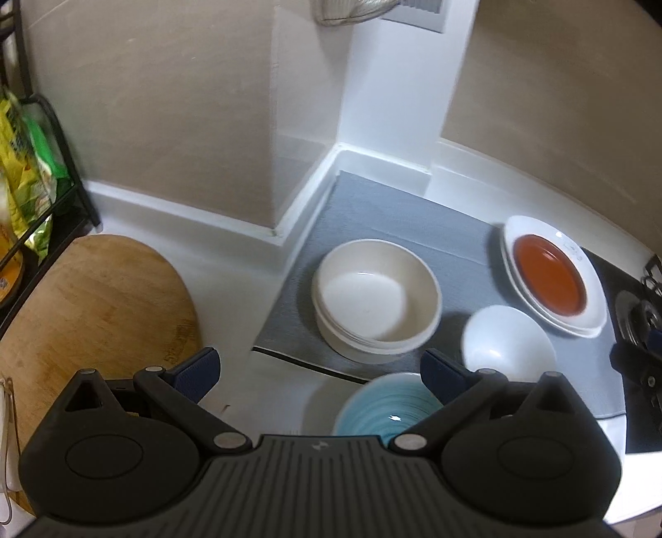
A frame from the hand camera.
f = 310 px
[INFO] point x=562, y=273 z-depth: 14.4 in
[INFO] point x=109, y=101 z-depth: 8.4 in
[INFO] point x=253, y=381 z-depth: 10.0 in
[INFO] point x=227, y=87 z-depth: 7.5 in
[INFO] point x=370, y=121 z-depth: 15.3 in
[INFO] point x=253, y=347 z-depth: 10.8 in
